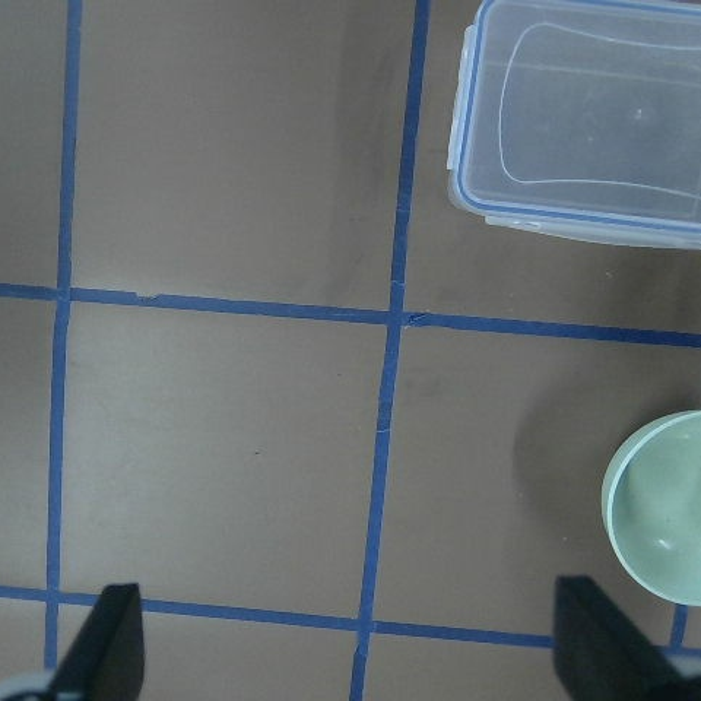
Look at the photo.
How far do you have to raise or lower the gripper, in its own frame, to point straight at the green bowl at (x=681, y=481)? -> 7.4 cm down
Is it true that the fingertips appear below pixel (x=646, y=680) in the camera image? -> no
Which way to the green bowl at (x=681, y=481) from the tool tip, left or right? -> right
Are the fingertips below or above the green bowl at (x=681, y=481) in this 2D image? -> below
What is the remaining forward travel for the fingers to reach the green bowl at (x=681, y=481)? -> 32.8 cm
